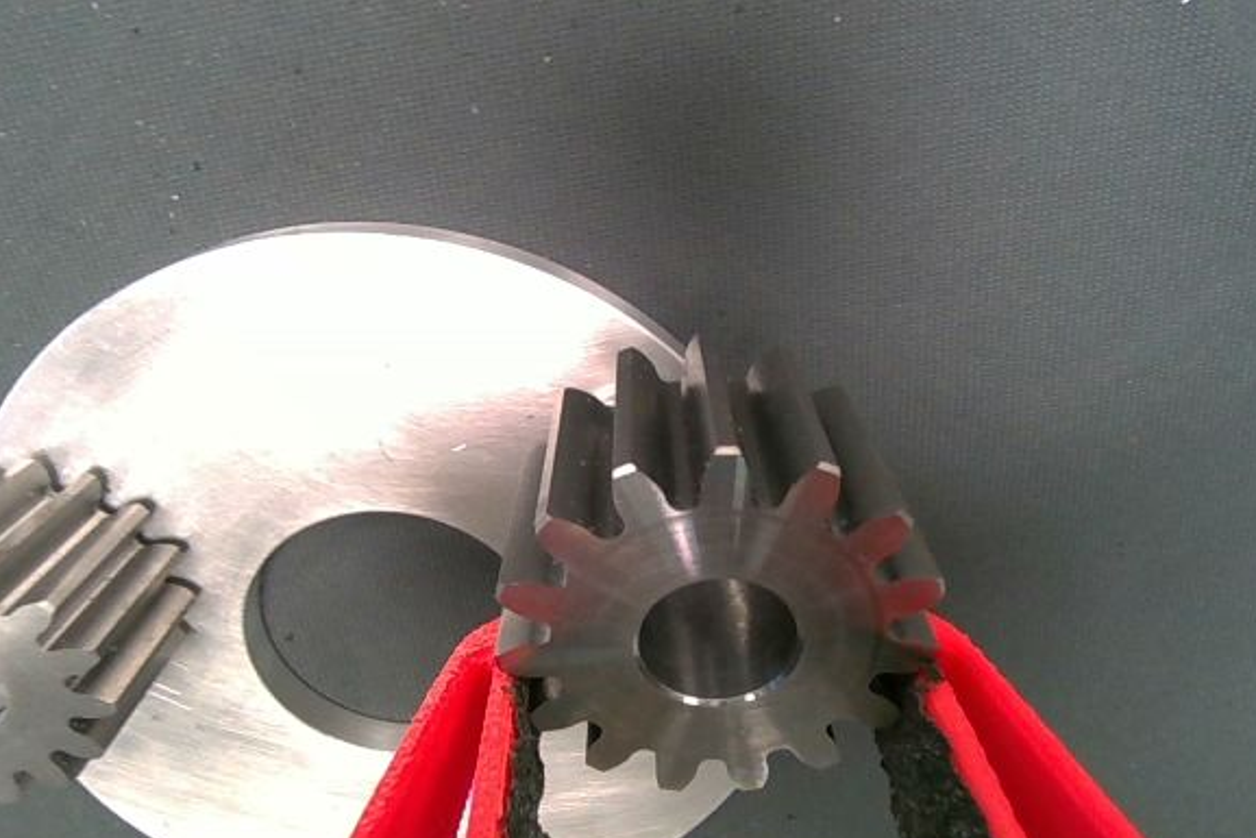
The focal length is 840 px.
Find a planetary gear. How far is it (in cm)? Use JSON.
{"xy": [721, 575], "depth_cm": 7.5}
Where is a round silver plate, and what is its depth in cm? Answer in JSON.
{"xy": [297, 379], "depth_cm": 12.0}
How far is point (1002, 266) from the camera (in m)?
0.125
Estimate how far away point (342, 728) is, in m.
0.150
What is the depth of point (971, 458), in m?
0.137
